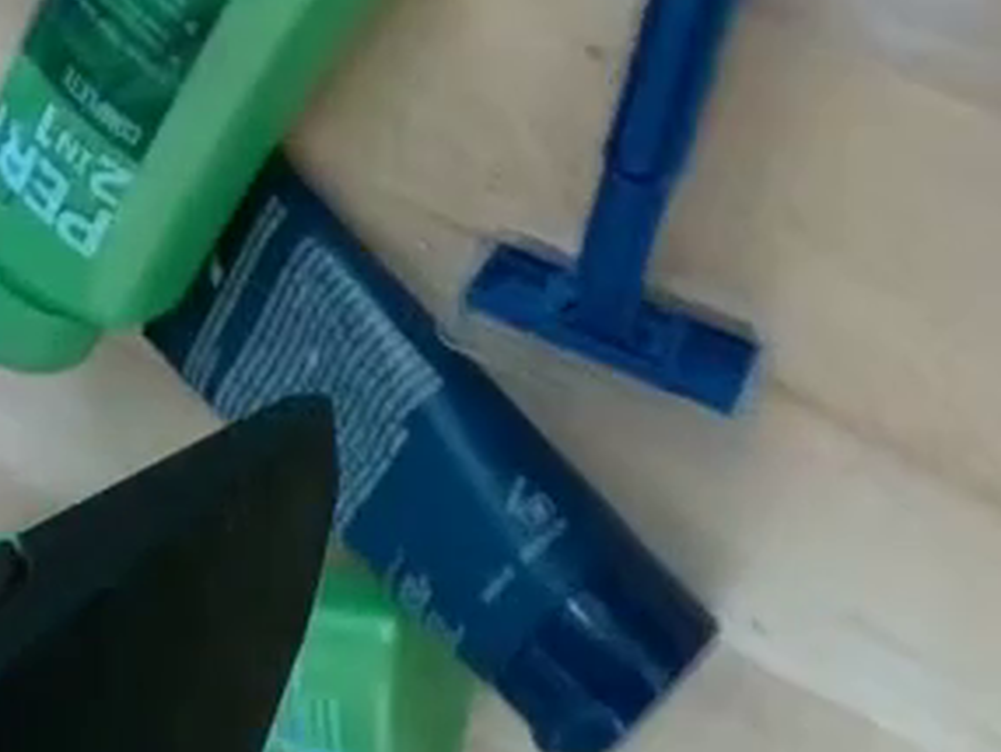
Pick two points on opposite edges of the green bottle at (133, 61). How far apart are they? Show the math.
Physical size ≈ 3.5 cm
Endpoints: (36, 17), (284, 130)
Apparent size = √((284 − 36)² + (130 − 17)²) = 273 px
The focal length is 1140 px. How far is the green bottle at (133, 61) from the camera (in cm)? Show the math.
Distance = focal length × physical size ÷ apparent size = 1140 × 3.5 ÷ 273 = 14.6 cm
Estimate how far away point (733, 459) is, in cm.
16.3
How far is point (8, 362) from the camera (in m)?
0.178
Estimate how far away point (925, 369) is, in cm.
14.8
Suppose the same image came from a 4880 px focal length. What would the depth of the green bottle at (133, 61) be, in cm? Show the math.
Distance = focal length × physical size ÷ apparent size = 4880 × 3.5 ÷ 273 = 62.6 cm
